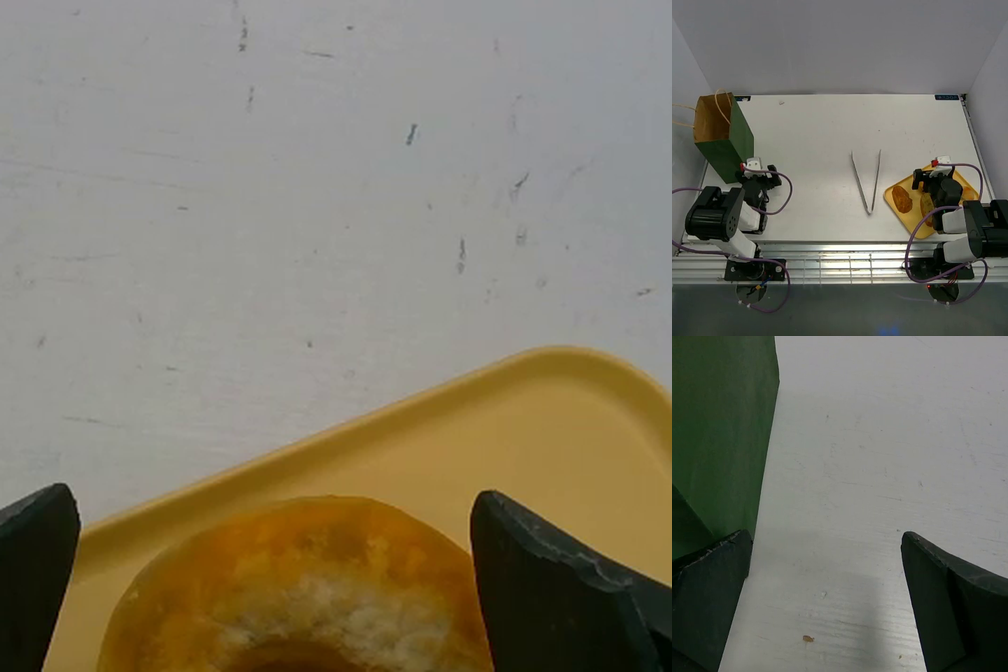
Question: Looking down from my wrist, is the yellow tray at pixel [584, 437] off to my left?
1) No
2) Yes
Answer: 1

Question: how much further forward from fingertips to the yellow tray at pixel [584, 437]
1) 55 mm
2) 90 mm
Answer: 1

